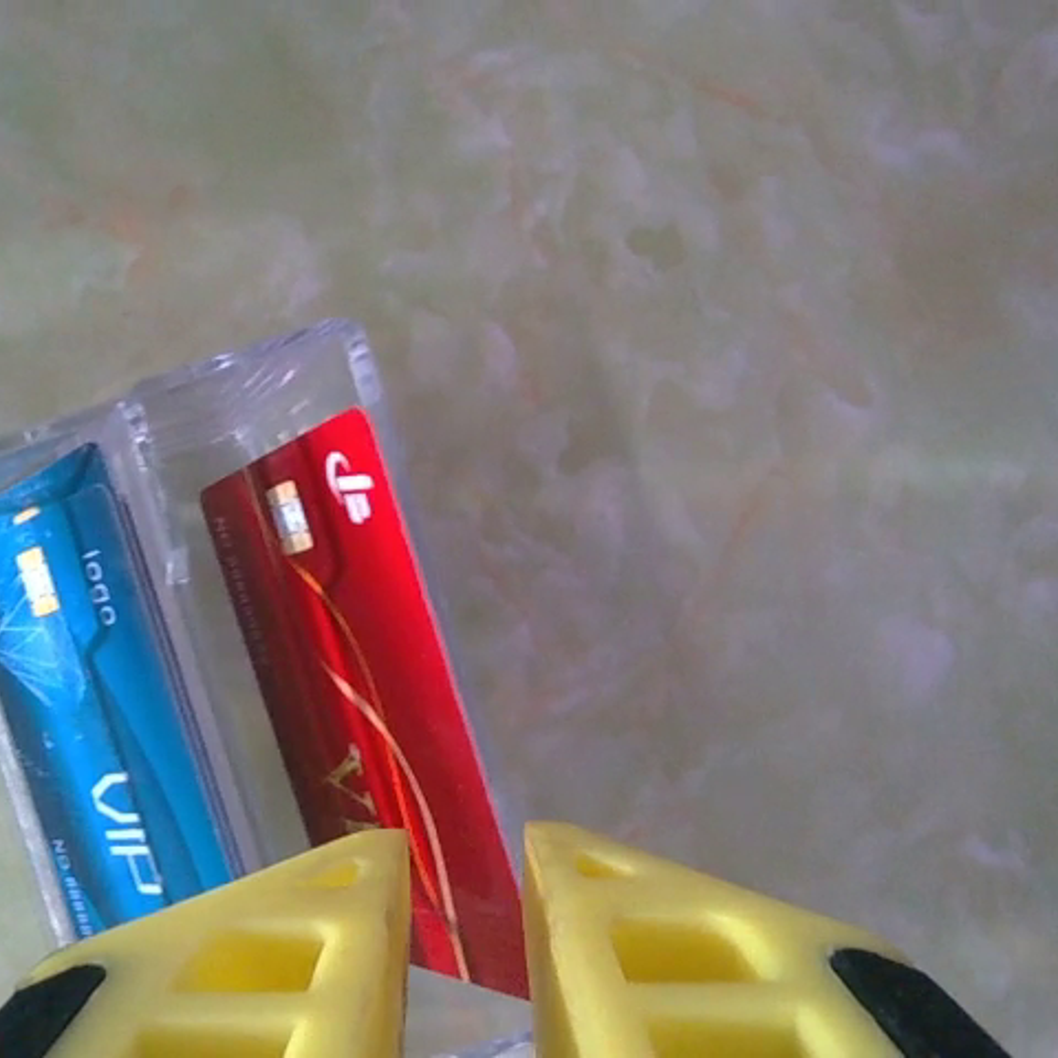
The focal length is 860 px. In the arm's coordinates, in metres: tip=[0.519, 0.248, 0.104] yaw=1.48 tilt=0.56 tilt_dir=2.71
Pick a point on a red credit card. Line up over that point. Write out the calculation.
Red credit card: pixel (340, 629)
Where the gripper would land: (430, 814)
Gap right in the image ~ -0.012 m
Gap up in the image ~ 0.025 m
Image right, in the arm's axes = (cos(yaw), sin(yaw)) = (cos(1.48), sin(1.48)) = (0.091, 0.996)
Image up, in the arm's axes = (-sin(yaw), cos(yaw)) = (-0.996, 0.091)
Move = gap right * image right + gap up * image up = -0.012 * (0.091, 0.996) + 0.025 * (-0.996, 0.091) = (-0.026, -0.010) m
New position = tip + move = (0.519, 0.248) + (-0.026, -0.010) = (0.493, 0.238) m
Length of the move = sqrt((-0.026)**2 + (-0.010)**2) = 0.028 m
Lined up before the move (within 0.02 m)? 0.028 >= 0.02, so no
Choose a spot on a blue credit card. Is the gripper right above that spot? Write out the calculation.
Blue credit card: pixel (45, 556)
Where the gripper would land: (430, 814)
Gap right in the image ~ -0.057 m
Gap up in the image ~ 0.037 m
Image right, in the arm's axes = (cos(yaw), sin(yaw)) = (cos(1.48), sin(1.48)) = (0.091, 0.996)
Image up, in the arm's axes = (-sin(yaw), cos(yaw)) = (-0.996, 0.091)
Move = gap right * image right + gap up * image up = -0.057 * (0.091, 0.996) + 0.037 * (-0.996, 0.091) = (-0.042, -0.053) m
New position = tip + move = (0.519, 0.248) + (-0.042, -0.053) = (0.477, 0.195) m
Length of the move = sqrt((-0.042)**2 + (-0.053)**2) = 0.068 m
Lined up (within 0.02 m)? 0.068 >= 0.02, so no
